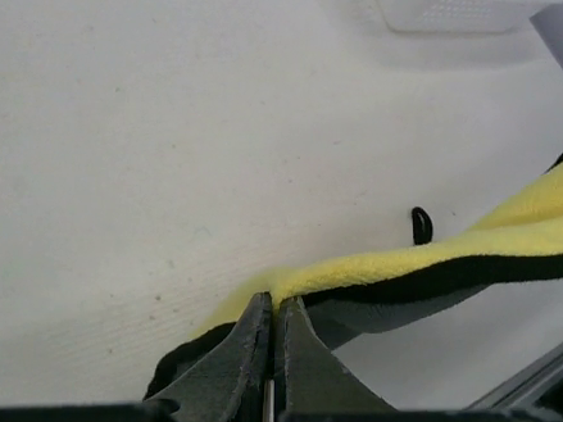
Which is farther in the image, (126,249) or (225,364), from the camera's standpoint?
(126,249)

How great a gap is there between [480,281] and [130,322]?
0.274 meters

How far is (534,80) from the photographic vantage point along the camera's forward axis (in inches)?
25.17

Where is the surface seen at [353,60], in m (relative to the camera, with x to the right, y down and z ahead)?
(0.079, -0.164, 0.546)

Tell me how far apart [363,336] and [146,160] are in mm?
235

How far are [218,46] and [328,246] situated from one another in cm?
22.4

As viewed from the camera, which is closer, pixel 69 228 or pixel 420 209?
pixel 69 228

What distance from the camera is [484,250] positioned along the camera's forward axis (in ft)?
0.571

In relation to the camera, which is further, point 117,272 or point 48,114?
point 48,114

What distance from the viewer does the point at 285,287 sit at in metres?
0.143

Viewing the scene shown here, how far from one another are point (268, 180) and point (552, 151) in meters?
0.375

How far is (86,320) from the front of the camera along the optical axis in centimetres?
36.1

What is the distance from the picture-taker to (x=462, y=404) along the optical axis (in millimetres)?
425

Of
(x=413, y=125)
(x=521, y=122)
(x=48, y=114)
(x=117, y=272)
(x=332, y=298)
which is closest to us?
(x=332, y=298)

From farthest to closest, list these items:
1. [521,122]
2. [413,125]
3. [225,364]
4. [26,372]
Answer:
[521,122]
[413,125]
[26,372]
[225,364]

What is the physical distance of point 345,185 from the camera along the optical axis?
478 millimetres

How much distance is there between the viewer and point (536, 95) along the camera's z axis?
2.064 feet

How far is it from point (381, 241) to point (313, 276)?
330 millimetres

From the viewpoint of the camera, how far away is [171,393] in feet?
0.262

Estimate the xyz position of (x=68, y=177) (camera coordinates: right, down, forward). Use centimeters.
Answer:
(-16.5, -2.6, 39.8)

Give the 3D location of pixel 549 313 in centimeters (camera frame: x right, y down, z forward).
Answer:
(27.6, 10.6, 49.6)

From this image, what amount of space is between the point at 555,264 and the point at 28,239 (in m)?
0.343

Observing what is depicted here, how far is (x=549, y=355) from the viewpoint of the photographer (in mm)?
474
